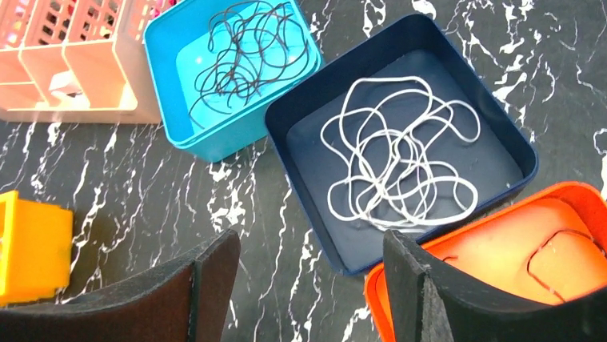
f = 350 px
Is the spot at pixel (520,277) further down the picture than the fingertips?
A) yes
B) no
A
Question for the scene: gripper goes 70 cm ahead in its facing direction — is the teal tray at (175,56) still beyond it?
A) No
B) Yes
A
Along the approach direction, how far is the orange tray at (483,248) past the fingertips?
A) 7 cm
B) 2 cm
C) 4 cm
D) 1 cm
A
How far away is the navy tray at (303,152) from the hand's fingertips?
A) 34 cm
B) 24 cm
B
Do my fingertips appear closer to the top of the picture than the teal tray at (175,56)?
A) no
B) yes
A
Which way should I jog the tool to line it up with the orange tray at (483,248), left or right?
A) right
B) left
A
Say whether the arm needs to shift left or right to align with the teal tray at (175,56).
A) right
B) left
B
